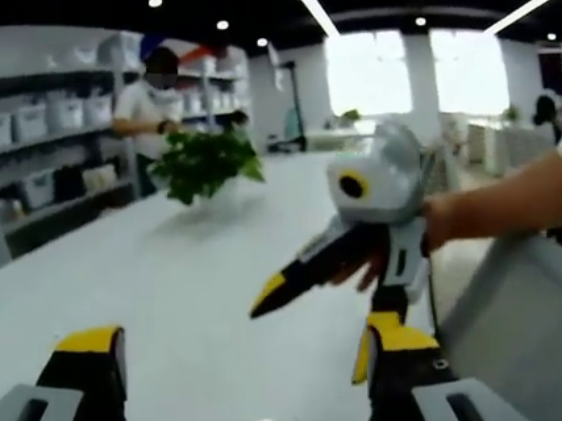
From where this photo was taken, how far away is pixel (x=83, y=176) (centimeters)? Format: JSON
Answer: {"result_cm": 198.1}
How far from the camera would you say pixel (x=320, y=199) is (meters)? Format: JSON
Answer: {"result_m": 0.976}
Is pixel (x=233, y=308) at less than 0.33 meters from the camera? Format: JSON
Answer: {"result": false}
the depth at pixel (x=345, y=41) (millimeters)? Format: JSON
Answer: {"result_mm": 4414}
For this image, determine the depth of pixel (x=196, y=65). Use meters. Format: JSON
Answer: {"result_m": 3.247}
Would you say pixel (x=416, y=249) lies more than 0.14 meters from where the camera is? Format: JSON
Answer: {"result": true}
